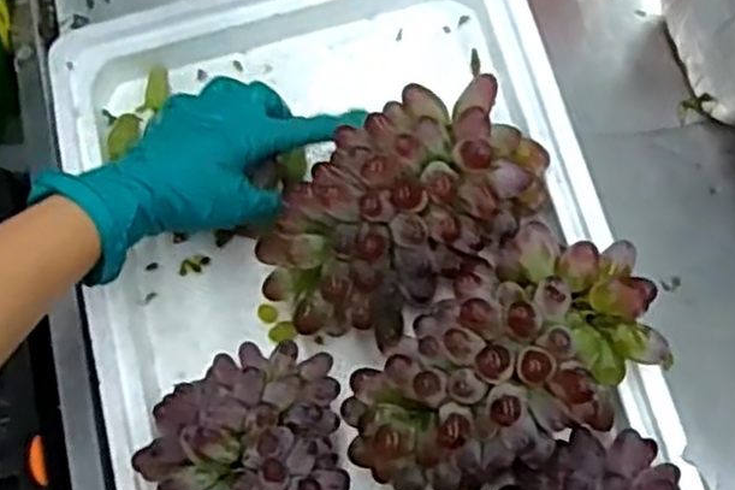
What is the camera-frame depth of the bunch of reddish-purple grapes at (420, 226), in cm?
48.5
